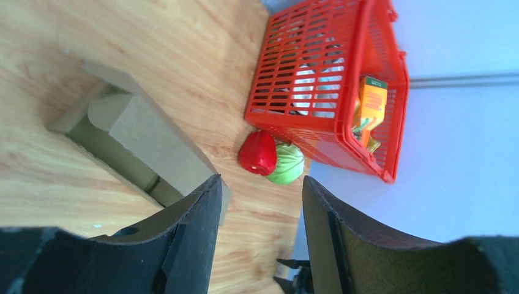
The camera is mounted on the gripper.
If the cardboard box @ (115, 122) gets towed away from the middle of the image, which side goes first, left or right? Answer: Left
To extend this photo's scene beyond the gripper, continuing away from the green ball, should I add canvas on the left or right edge? Answer: Left
Taking max over x of the image's centre point and the cardboard box @ (115, 122), which would be picked, the object or the centre? Answer: The centre
